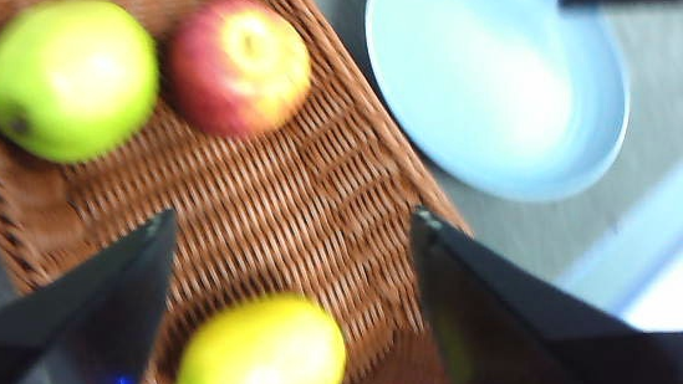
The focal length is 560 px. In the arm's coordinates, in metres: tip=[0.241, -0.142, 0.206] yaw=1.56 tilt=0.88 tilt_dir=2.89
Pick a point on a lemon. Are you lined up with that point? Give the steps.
Lemon: at (260, 354)
Going straight down, the gripper lands at: (204, 331)
Error right in the picture: about 0.024 m
Error up in the picture: about -0.010 m
Picture right, in the arm's axes = (cos(yaw), sin(yaw)) = (cos(1.56), sin(1.56)) = (0.011, 1.000)
Picture up, in the arm's axes = (-sin(yaw), cos(yaw)) = (-1.000, 0.011)
Move = error right * picture right + error up * picture up = 0.024 * (0.011, 1.000) + (-0.010) * (-1.000, 0.011) = (0.010, 0.024) m
New position = tip + move = (0.241, -0.142) + (0.010, 0.024) = (0.251, -0.118) m
Distance to move = sqrt(0.010^2 + 0.024^2) = 0.026 m
Lined up (within 0.02 m)? 0.026 >= 0.02, so no
